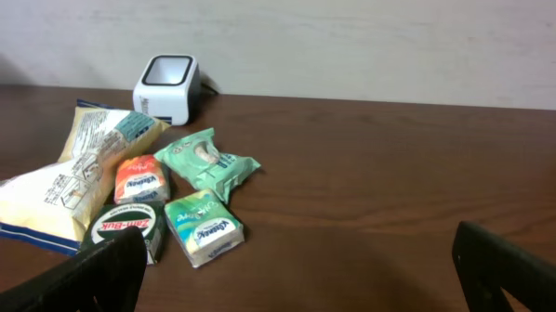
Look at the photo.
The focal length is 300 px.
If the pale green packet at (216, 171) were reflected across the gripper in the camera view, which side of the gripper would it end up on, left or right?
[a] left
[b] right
[b] right

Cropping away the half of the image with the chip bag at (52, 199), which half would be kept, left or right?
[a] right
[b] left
[a] right

